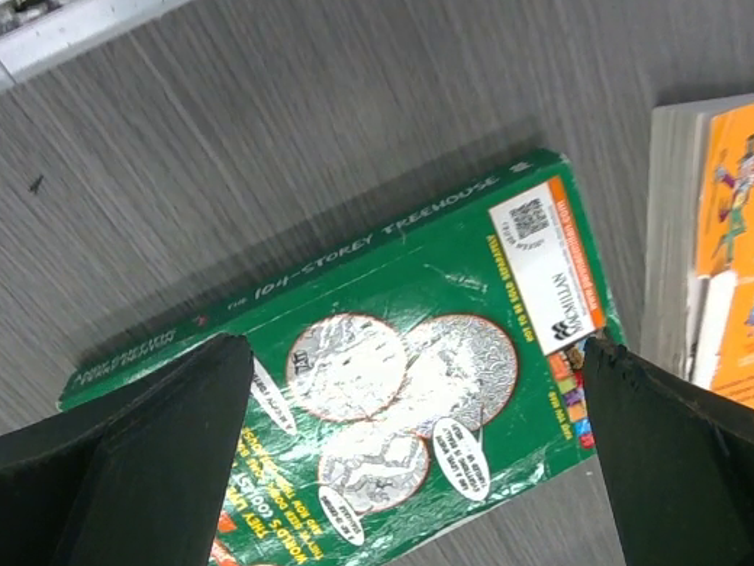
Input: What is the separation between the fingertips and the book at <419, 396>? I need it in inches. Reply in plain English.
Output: The book at <419, 396> is 3.0 inches away.
